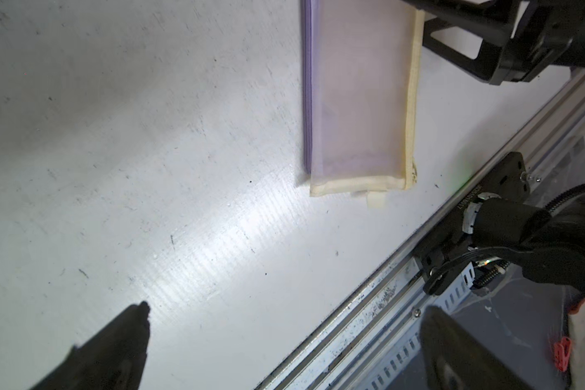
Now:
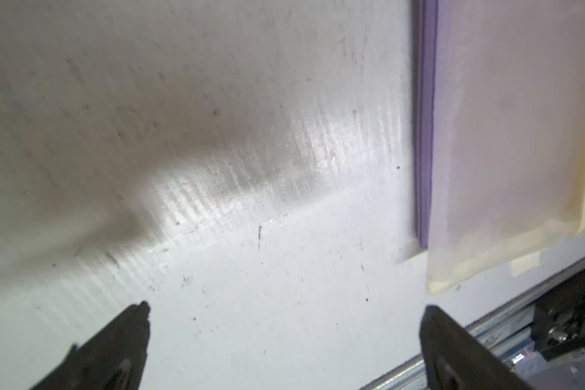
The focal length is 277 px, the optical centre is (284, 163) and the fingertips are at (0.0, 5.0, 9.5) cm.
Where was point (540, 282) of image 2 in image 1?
[409, 237]
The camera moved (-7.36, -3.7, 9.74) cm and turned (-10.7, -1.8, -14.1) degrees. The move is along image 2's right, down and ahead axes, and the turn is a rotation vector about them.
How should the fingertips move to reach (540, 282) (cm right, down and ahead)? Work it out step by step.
Match in image 1: (409, 237)
Lens distortion: small
Without the rotation = (409, 237) rotated by (10.7, 1.8, 14.1) degrees = (399, 213)
Disparity in x = 399 − 540 = -141 px
Pixels from centre = 399 − 284 = 115 px
Depth = (focal length × move right − pixels from centre × move ahead) ÷ disparity = (277 × (-7.36) − 115 × 9.74) ÷ (-141) = (-2038.72 − 1120.1) ÷ (-141) = -3158.82 ÷ (-141) = 22.4 cm
Right of the camera ≈ 20.8 cm
Down from the camera ≈ 9.0 cm
From the fingertips = (right, down, depth) − fingertips = (20.8, 9.0, 22.4) − (0.0, 5.0, 9.5) = (20.8, 4.0, 12.9) cm
Between the fingers? no
